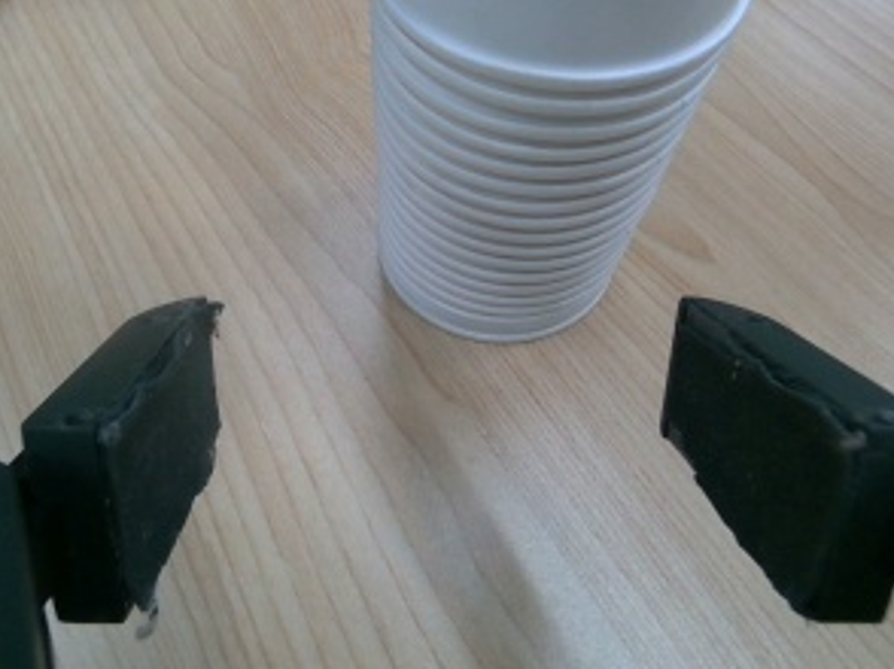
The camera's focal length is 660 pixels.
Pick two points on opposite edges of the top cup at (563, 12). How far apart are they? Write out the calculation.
Real size ≈ 6.1 cm
Edge pixels: (390, 12), (740, 12)
Size in the image = 740 - 390 = 350 px
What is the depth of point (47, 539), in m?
0.068
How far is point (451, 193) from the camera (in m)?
0.142
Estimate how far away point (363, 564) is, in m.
0.160
